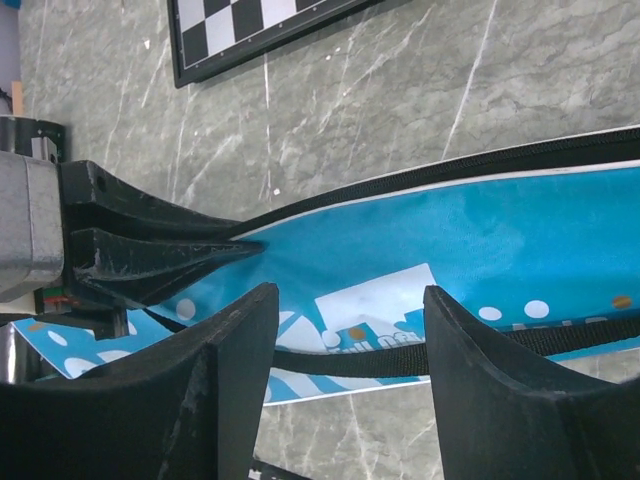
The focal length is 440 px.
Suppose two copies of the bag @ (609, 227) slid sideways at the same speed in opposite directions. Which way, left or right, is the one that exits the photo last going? left
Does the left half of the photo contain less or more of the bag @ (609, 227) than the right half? less
